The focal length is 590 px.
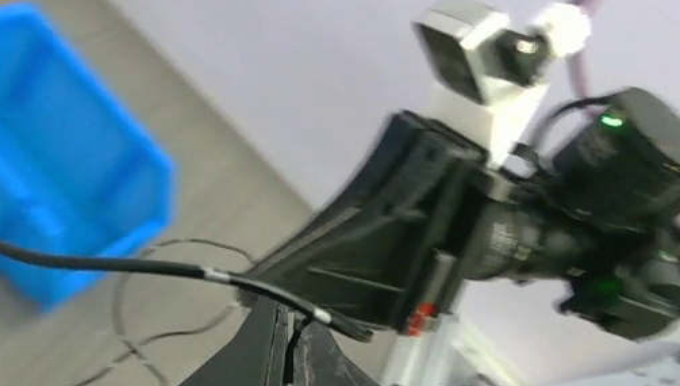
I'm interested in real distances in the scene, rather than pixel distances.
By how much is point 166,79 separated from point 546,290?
609mm

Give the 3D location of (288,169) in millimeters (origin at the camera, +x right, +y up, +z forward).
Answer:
(-74, 31, 837)

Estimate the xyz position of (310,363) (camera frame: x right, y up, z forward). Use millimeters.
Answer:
(-5, -28, 93)

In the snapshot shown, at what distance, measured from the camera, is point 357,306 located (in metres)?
0.293

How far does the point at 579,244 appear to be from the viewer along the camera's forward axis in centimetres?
33.4

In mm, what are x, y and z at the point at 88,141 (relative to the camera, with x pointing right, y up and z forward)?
(-250, 51, 569)

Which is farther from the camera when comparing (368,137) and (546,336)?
(546,336)

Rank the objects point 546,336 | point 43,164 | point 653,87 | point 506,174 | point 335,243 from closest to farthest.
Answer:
point 335,243 → point 506,174 → point 43,164 → point 653,87 → point 546,336

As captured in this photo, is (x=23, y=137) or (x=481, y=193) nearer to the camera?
(x=481, y=193)

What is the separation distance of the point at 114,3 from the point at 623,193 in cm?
69.5

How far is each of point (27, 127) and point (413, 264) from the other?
46.5 centimetres

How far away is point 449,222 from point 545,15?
0.330ft

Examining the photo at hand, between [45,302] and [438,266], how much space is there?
0.363 metres

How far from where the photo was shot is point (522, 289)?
34.50 inches

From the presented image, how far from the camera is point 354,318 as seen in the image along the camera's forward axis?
0.293 m

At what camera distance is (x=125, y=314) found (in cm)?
54.5

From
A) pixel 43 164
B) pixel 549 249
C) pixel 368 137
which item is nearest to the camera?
pixel 549 249

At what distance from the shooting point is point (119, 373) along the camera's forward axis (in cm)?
50.9

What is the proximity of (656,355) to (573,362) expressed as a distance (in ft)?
0.390

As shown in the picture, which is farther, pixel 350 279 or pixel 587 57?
pixel 587 57

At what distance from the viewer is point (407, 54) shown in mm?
759

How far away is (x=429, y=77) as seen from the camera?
0.764m

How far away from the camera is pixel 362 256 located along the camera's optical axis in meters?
0.282
